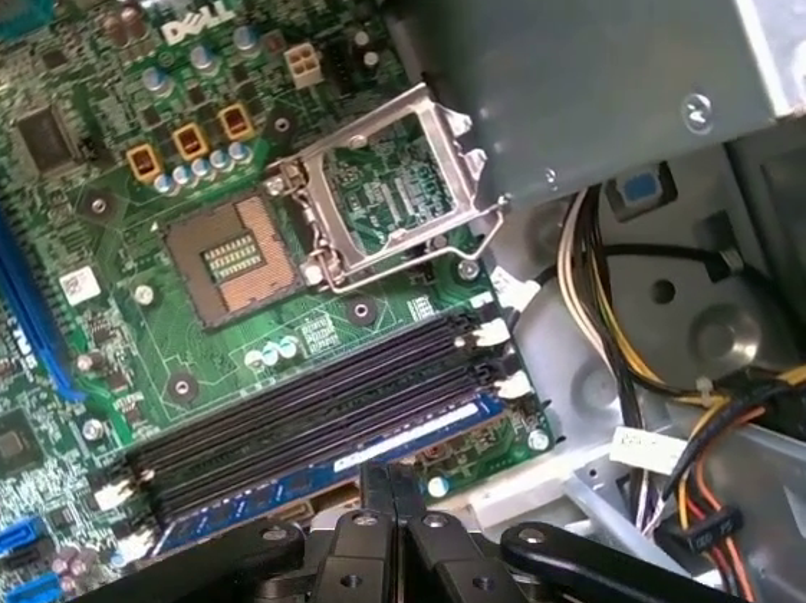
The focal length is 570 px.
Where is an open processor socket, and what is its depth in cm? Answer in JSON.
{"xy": [233, 256], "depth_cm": 21.2}
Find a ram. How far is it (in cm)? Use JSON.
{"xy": [290, 487], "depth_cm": 19.8}
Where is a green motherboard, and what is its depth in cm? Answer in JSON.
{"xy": [104, 191], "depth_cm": 21.0}
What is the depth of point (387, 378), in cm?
21.3
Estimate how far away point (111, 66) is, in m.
0.206
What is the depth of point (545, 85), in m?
0.128
